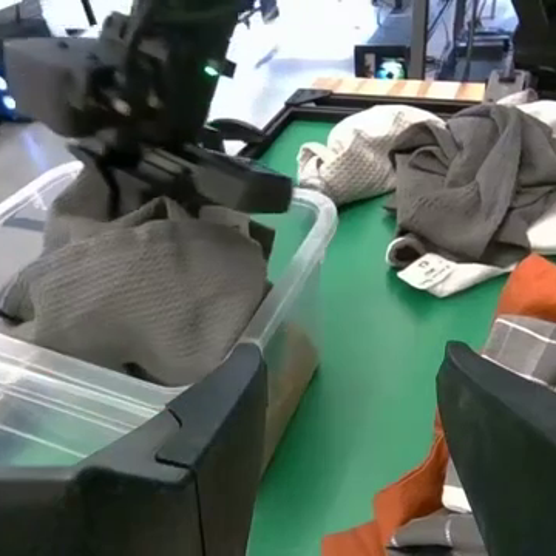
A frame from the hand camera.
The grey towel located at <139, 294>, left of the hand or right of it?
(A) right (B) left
B
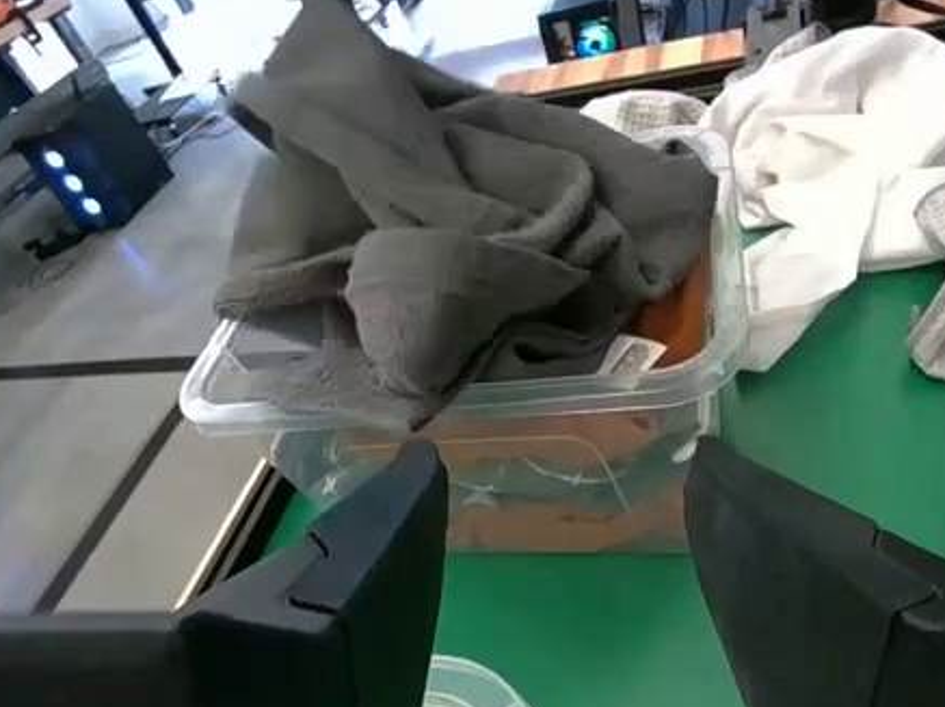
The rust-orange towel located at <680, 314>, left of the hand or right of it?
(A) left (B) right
B
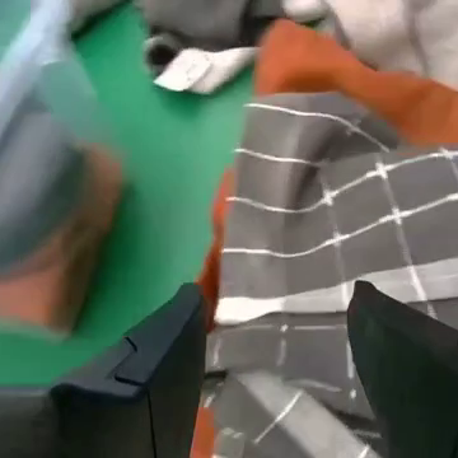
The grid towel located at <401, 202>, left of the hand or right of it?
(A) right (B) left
A
